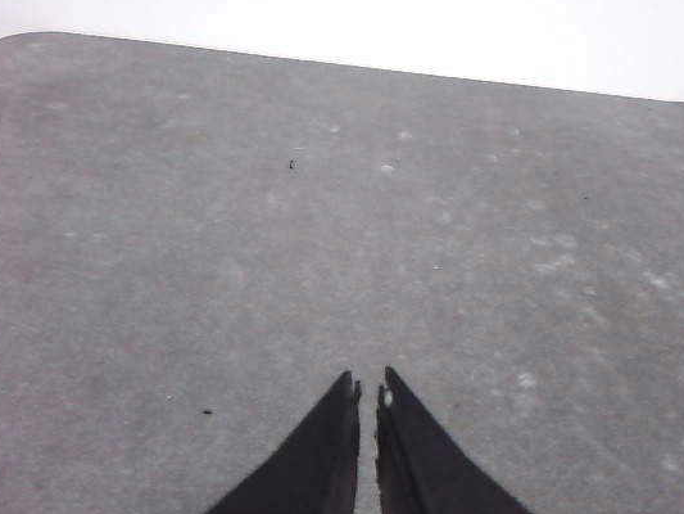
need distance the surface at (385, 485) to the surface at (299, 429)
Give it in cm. 1.9 cm.
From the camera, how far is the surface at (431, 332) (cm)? 31.2 cm.
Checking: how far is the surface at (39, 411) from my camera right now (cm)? 24.9 cm.
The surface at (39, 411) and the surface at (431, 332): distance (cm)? 18.6 cm.
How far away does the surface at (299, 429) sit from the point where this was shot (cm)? 9.8 cm.
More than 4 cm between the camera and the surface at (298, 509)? Yep.
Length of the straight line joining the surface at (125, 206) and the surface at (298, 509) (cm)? 34.8 cm.
